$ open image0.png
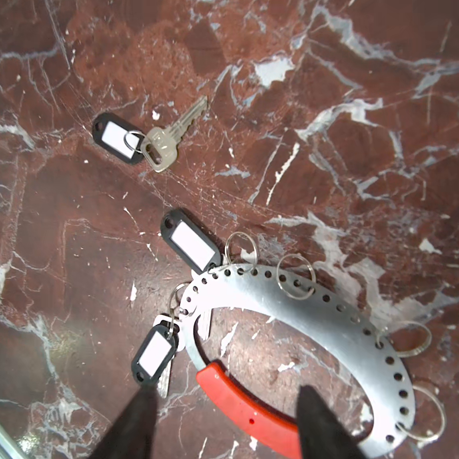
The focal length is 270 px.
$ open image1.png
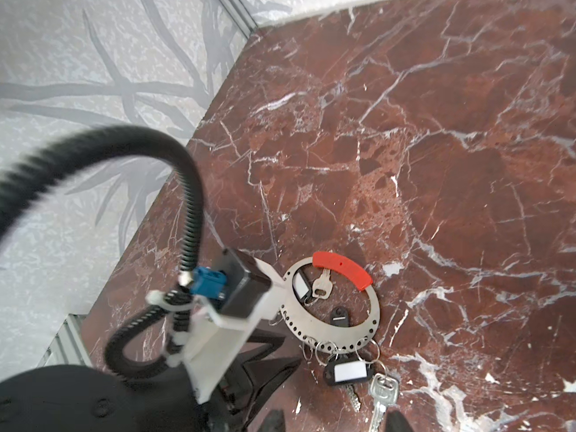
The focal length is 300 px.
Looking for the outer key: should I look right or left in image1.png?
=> right
